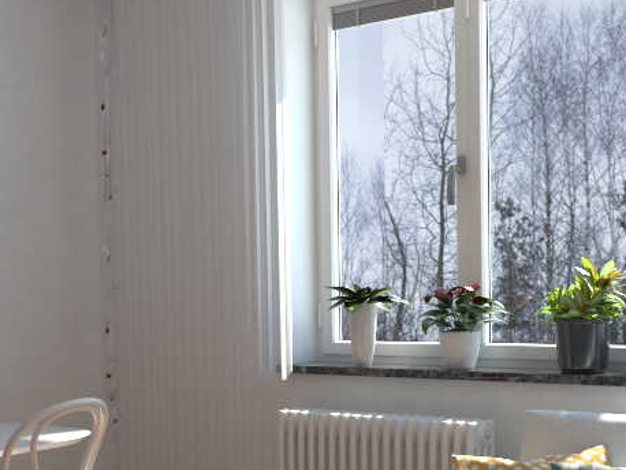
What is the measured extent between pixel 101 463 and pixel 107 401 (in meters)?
0.29

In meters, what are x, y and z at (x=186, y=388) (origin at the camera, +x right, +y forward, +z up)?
(-0.52, 5.00, -0.64)

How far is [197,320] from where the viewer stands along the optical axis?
16.3 feet

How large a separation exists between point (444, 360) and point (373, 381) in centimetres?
31

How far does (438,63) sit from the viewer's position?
463 cm

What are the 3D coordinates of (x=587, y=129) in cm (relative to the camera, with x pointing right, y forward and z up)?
(95, 420, 36)

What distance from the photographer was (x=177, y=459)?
5027mm

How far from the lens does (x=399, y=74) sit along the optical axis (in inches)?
187

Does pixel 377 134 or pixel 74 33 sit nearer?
pixel 377 134

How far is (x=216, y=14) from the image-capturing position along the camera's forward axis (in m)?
4.92

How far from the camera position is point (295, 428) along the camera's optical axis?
4.43 metres

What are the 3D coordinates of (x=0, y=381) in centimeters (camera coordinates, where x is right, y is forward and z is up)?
(-130, 508, -62)

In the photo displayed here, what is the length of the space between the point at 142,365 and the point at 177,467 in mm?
470

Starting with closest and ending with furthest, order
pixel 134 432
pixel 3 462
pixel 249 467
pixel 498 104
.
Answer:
pixel 3 462 < pixel 498 104 < pixel 249 467 < pixel 134 432

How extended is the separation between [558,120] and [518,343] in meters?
0.80

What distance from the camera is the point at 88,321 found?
17.9 ft

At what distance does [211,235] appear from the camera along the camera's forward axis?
4952mm

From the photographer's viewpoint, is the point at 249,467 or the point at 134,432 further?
the point at 134,432

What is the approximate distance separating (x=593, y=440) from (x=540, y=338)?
86 cm

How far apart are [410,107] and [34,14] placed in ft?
5.70

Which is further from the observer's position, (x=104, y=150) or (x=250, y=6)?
(x=104, y=150)

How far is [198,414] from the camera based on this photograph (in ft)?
16.2

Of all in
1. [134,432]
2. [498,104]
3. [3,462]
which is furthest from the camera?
[134,432]
